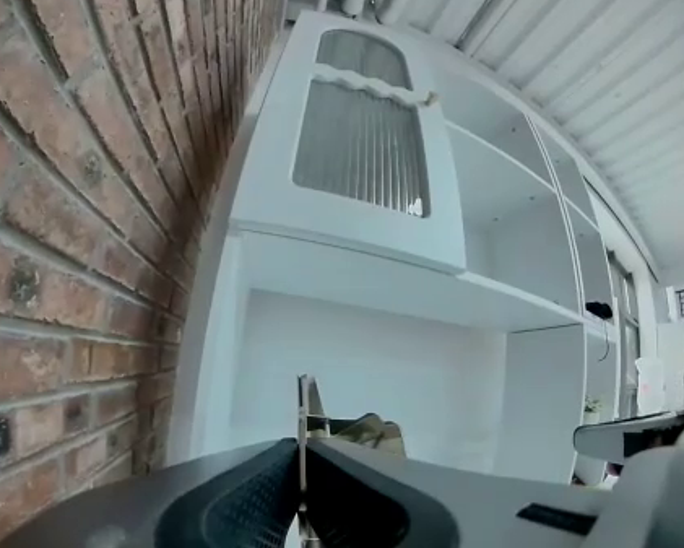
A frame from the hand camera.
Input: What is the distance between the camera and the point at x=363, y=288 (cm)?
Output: 41.3cm
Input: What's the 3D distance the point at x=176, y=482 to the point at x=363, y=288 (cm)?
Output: 37.8cm
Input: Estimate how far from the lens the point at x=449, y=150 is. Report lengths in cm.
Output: 38.7cm
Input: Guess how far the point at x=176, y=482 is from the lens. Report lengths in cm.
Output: 4.7cm
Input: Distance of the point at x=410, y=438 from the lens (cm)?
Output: 56.0cm
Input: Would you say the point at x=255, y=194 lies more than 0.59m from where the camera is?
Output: no
